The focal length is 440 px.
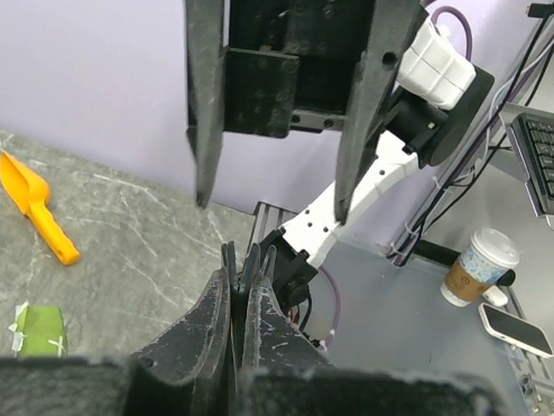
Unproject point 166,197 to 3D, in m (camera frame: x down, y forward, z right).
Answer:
(-0.018, 0.816, -0.206)

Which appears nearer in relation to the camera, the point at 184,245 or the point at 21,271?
the point at 21,271

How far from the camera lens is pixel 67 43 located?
754 millimetres

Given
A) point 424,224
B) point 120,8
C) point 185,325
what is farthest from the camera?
point 424,224

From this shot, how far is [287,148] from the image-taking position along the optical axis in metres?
0.828

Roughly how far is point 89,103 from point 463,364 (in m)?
0.809

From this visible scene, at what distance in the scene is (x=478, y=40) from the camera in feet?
2.301

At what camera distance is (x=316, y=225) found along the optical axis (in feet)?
1.862

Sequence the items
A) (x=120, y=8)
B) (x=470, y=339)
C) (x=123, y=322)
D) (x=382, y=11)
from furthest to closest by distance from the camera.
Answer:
(x=470, y=339)
(x=120, y=8)
(x=123, y=322)
(x=382, y=11)

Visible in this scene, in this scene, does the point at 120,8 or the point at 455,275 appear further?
the point at 455,275

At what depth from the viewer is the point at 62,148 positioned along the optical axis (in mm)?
866

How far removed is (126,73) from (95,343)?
1.550 ft

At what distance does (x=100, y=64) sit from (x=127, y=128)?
0.397ft

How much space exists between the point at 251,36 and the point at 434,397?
24.1cm

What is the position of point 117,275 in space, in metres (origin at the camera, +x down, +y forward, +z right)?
(0.099, 0.635, -0.236)

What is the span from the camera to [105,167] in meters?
0.828

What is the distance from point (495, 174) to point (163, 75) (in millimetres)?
693

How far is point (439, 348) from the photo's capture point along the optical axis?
741 mm

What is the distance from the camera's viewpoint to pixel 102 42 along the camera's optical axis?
0.749 metres

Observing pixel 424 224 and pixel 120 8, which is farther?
pixel 424 224

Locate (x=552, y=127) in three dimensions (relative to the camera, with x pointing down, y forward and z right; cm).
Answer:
(-11.5, 64.1, 39.4)

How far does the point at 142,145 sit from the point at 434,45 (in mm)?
591

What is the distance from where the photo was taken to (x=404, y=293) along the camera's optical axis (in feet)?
2.720
